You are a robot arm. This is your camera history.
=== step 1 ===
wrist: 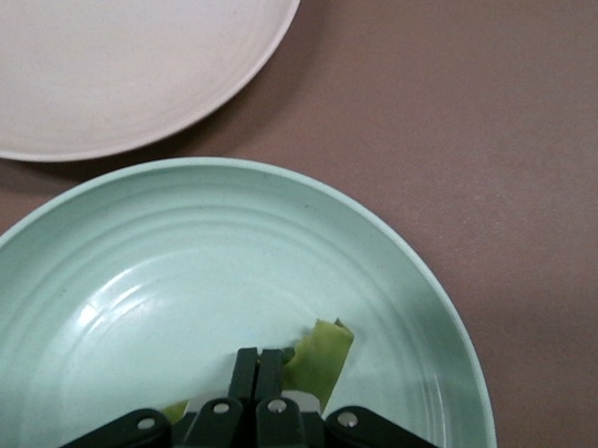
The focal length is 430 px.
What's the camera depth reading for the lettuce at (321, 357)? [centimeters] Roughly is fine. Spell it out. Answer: Sixteen centimetres
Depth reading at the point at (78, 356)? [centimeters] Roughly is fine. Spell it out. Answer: Fifteen centimetres
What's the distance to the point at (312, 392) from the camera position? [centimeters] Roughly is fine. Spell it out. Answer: Fifteen centimetres
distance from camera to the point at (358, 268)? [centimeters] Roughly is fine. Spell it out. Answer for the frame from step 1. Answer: Sixteen centimetres
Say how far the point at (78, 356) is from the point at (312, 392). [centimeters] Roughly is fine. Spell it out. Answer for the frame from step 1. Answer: Nine centimetres
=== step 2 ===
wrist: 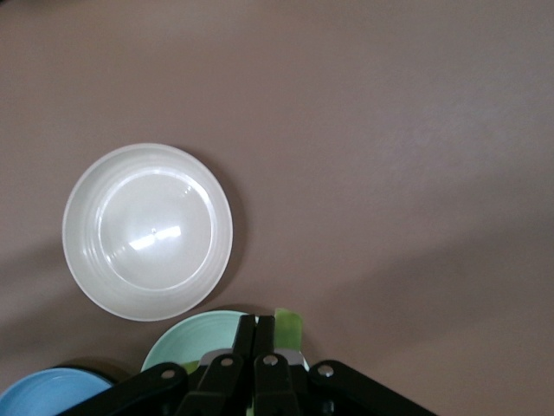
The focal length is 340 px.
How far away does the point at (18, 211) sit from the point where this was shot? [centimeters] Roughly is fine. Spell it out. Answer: Forty centimetres
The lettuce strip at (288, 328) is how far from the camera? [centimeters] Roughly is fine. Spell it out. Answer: Sixteen centimetres
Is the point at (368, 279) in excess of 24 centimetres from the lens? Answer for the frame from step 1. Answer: No
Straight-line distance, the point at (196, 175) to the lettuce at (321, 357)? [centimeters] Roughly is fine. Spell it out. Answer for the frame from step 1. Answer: Eight centimetres
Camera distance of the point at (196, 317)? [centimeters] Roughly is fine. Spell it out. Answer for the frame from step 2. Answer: Thirty-five centimetres
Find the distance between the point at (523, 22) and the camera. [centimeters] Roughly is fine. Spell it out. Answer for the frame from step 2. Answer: Thirty-seven centimetres
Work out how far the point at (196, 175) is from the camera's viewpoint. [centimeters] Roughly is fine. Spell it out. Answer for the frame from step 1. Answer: Fifteen centimetres
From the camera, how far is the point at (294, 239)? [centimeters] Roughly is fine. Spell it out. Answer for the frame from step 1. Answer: Sixteen centimetres
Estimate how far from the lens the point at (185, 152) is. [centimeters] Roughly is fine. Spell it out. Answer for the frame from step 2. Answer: Thirty-six centimetres
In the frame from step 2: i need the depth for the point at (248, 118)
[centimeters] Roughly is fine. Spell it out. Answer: Thirty-nine centimetres
